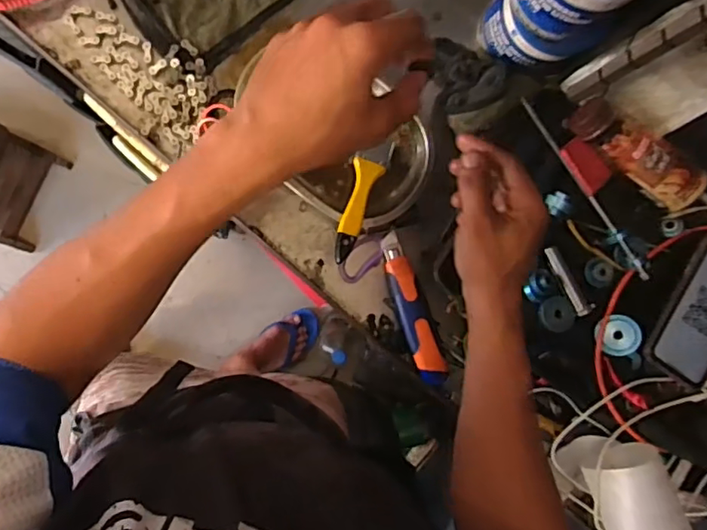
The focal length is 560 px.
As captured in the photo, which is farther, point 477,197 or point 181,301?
point 181,301

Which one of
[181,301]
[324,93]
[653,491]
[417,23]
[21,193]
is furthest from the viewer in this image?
[181,301]

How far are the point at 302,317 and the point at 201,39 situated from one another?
927mm

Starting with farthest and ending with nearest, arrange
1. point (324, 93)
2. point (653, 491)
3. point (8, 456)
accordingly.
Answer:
point (653, 491), point (324, 93), point (8, 456)

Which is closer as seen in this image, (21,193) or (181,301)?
(21,193)

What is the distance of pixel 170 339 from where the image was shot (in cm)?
142.9

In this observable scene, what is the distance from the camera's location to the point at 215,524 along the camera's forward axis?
273 mm

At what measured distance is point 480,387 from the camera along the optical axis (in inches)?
18.97

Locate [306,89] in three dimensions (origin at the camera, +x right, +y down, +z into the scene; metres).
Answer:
(-0.028, -0.101, 0.321)

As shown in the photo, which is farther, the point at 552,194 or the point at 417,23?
the point at 552,194

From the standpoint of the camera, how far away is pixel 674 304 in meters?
0.617

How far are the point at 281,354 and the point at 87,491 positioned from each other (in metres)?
1.102

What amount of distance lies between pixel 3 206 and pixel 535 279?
3.723ft

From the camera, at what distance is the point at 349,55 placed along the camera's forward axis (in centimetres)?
31.9

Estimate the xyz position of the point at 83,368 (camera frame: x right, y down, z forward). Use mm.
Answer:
(-179, 68, 352)

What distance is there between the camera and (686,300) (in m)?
0.615

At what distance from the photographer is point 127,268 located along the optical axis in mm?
330

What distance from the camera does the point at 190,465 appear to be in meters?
0.347

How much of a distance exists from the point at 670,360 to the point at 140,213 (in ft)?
1.793

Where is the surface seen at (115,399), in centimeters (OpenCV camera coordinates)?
(-27.2, 15.3, 61.1)

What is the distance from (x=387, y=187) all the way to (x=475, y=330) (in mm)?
219

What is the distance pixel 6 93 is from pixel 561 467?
1495mm

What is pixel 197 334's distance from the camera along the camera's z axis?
4.673ft
